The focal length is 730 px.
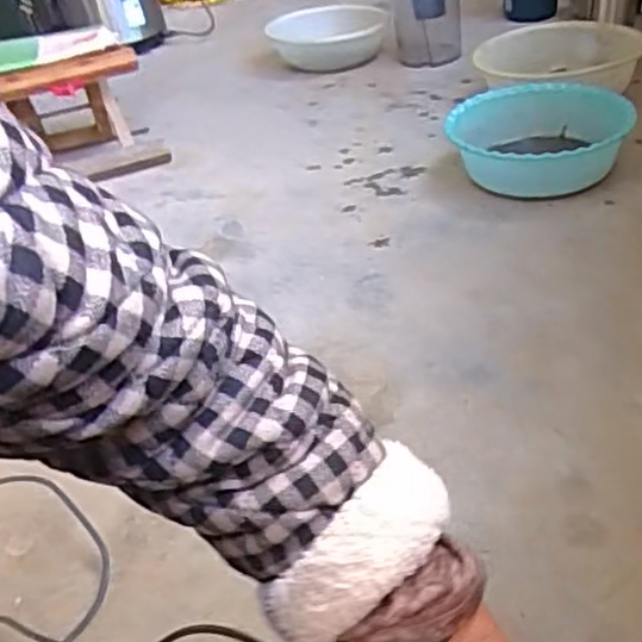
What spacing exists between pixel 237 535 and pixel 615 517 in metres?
0.384

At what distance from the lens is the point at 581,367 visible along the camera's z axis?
0.745 meters

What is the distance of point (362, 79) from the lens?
63.67 inches

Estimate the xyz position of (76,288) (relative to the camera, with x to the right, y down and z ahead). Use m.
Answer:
(-0.071, -0.008, 0.237)

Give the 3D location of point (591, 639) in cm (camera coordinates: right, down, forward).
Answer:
(20.1, 23.7, 49.9)

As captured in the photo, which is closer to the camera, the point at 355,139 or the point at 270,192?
the point at 270,192

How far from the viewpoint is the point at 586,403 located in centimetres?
70.1

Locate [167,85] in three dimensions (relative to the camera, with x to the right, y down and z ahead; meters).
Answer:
(-0.308, -0.491, 1.710)

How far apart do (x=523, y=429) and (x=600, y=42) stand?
0.939m

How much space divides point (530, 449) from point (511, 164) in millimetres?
495

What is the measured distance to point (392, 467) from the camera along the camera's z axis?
1.136ft

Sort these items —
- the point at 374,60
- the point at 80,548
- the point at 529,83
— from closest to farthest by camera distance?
the point at 80,548 < the point at 529,83 < the point at 374,60

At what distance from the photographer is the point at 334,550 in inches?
12.40

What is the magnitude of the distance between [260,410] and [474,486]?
0.374m

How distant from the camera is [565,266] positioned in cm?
90.6

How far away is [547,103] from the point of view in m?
1.181

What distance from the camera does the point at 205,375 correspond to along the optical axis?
0.310 metres

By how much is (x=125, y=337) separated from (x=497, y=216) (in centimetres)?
87.1

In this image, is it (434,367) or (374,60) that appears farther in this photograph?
(374,60)

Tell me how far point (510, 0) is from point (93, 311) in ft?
5.770

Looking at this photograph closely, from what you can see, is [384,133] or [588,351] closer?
[588,351]

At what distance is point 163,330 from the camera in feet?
0.961

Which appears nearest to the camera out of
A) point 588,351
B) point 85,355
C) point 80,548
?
point 85,355
